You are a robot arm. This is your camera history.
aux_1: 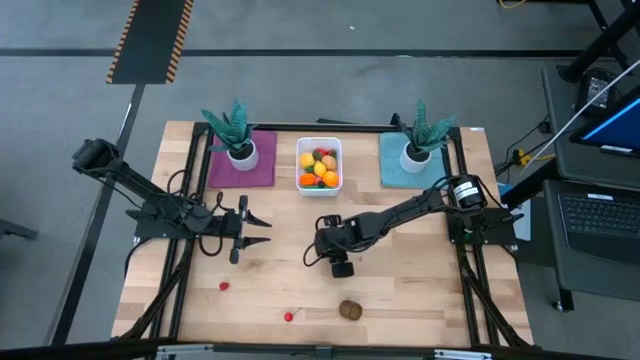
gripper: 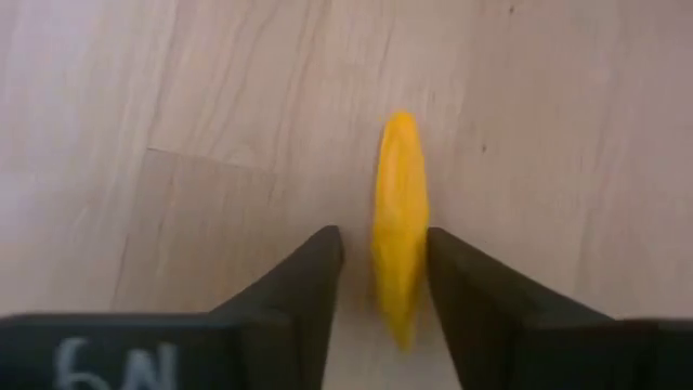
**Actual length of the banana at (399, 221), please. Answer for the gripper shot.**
6.5 centimeters

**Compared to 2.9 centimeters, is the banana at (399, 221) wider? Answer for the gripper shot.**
No

